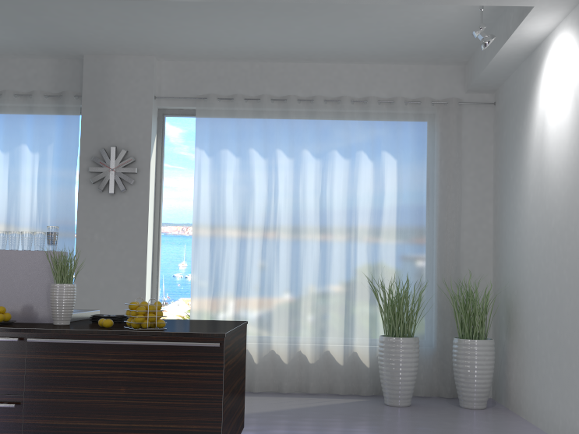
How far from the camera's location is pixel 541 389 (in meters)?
5.55

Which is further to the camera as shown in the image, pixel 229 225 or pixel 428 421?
pixel 229 225

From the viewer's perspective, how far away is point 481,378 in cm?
634

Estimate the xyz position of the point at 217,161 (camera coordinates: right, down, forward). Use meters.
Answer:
(-0.76, -0.58, 7.32)

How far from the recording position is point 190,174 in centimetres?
753

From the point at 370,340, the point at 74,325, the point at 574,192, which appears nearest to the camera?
the point at 74,325

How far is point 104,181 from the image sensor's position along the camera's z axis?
23.6ft

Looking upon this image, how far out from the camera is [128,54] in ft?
24.1

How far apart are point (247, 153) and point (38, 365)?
3977mm

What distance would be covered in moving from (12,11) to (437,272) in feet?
15.7

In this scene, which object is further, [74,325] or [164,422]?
[74,325]

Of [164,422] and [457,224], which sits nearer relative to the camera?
[164,422]

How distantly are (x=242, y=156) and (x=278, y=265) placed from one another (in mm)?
1207

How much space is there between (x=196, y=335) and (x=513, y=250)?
3.78 metres

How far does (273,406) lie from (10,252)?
2.99 meters

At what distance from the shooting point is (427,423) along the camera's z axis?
5671mm

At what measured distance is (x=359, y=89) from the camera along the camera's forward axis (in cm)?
743

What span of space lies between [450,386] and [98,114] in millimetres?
4614

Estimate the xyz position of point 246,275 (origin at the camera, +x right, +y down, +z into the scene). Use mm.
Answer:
(-448, 612, 7218)

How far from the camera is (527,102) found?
6.16m

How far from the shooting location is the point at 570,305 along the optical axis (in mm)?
4976

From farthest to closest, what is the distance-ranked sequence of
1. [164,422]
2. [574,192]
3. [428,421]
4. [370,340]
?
[370,340] → [428,421] → [574,192] → [164,422]

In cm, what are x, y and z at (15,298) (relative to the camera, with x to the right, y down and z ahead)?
(-170, 50, 429)
